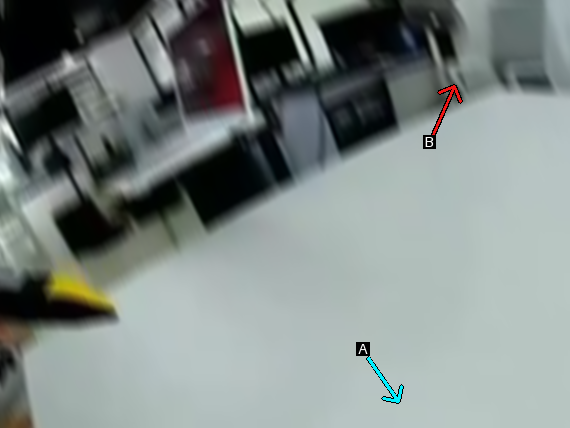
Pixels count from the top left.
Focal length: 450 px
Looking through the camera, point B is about 2.291 m away.
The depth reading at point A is 0.257 m.
